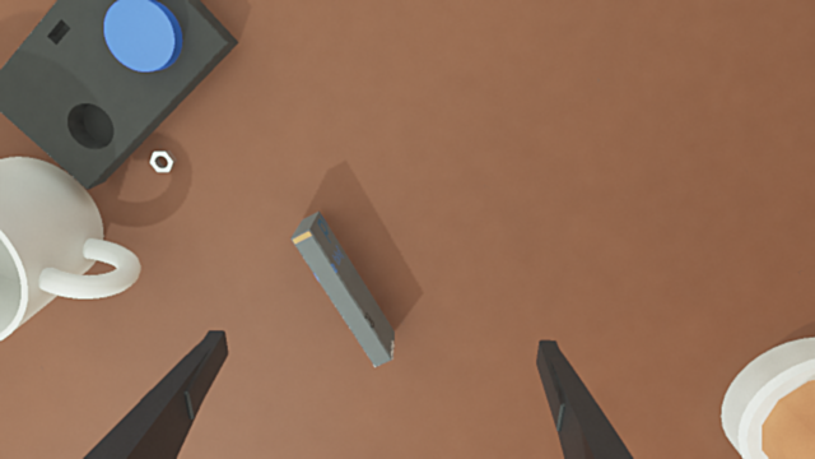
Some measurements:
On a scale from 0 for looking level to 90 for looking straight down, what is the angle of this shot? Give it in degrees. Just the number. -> 69
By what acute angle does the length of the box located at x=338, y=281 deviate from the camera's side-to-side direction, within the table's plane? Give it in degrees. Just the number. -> 62
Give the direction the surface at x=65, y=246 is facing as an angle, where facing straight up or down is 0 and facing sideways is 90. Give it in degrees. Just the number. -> 87
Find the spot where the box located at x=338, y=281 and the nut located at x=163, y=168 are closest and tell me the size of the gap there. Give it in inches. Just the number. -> 3
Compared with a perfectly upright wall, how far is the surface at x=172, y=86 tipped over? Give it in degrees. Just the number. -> 90
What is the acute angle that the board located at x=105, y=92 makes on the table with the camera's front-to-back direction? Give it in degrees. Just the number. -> 47
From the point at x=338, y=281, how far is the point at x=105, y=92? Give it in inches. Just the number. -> 5
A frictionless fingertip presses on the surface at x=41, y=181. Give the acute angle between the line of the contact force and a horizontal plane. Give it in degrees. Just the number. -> 3
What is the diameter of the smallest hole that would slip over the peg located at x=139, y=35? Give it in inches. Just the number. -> 1
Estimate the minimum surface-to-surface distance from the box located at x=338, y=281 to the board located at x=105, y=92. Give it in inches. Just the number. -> 3
